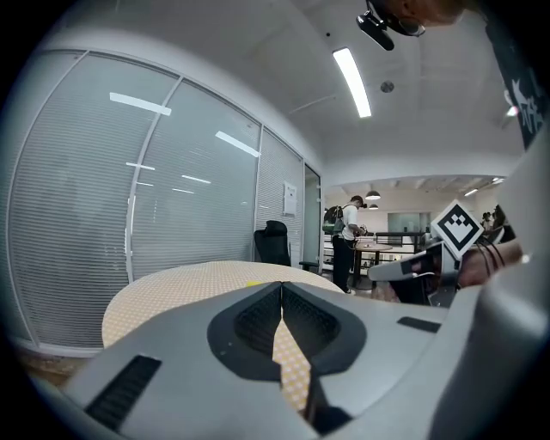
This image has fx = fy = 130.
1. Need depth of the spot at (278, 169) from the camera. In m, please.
1.737 m
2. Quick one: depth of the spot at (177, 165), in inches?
31.7 in
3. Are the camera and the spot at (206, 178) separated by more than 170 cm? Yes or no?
no
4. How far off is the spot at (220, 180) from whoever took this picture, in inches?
43.1 in
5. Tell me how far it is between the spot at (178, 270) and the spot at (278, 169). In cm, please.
160.0 cm
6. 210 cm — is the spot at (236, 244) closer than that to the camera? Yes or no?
yes
